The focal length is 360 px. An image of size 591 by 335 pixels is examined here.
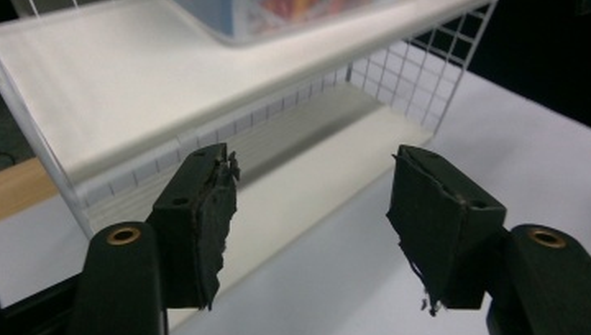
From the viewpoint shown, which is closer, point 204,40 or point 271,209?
point 204,40

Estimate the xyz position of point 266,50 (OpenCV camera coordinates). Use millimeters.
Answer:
(-18, -72, 216)

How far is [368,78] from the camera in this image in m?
0.559

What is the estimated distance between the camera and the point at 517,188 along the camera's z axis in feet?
1.413

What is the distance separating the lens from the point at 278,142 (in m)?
0.431

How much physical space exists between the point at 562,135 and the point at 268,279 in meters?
0.459

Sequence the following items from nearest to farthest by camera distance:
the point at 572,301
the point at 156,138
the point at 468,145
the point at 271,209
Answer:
the point at 572,301, the point at 156,138, the point at 271,209, the point at 468,145

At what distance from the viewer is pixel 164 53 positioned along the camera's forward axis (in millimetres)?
205

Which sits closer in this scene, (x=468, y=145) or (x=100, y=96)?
(x=100, y=96)

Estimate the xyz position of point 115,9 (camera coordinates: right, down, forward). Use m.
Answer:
(-0.126, -0.111, 0.241)

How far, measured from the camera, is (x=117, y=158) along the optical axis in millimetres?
153

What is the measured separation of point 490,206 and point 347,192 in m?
0.314

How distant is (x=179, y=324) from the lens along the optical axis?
284 mm

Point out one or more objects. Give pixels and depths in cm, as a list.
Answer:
- rack [97,79]: 18.4 cm

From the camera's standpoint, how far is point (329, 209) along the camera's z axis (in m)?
0.371

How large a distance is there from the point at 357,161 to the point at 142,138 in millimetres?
299

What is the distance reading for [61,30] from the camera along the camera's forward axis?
0.216 metres

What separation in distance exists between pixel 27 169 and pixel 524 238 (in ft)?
1.626
